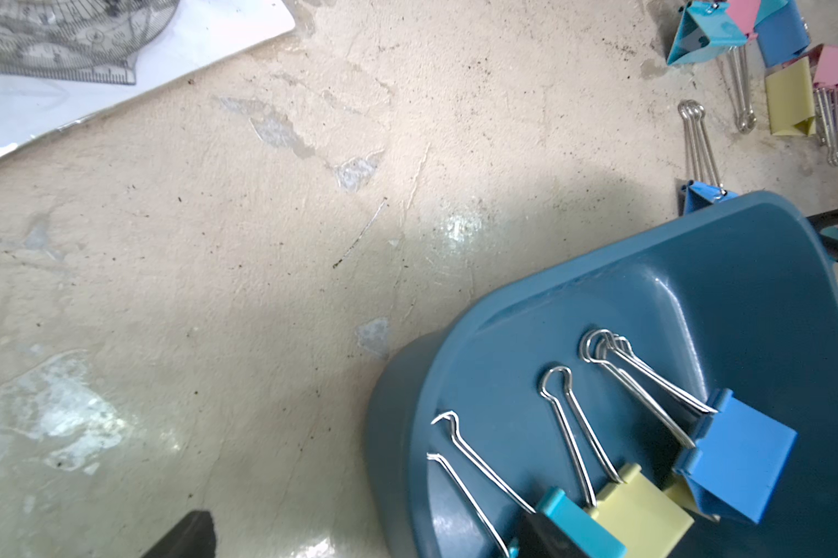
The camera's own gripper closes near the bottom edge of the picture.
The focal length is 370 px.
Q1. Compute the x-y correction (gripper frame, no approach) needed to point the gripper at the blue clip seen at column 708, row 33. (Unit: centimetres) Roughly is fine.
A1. Right: 21 cm, then up: 14 cm.

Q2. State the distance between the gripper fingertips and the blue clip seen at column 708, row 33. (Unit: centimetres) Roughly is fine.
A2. ~34 cm.

